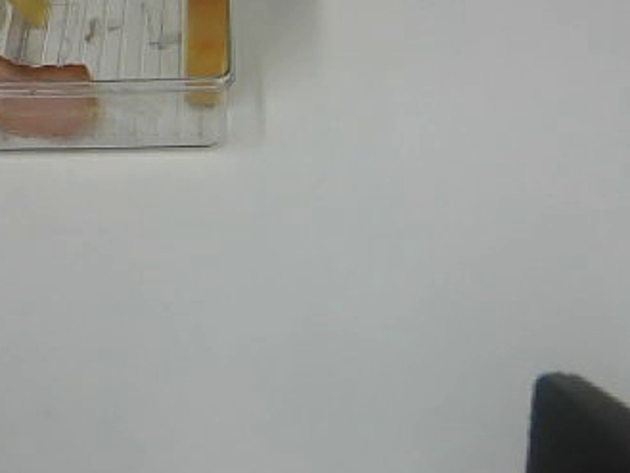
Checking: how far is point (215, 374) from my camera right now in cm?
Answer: 39.1
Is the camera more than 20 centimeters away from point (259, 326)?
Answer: yes
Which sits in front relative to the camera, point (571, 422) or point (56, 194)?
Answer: point (571, 422)
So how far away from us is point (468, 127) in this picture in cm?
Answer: 48.7
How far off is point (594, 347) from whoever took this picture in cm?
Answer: 41.1
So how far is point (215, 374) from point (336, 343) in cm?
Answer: 5.2
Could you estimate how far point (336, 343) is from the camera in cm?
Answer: 40.4
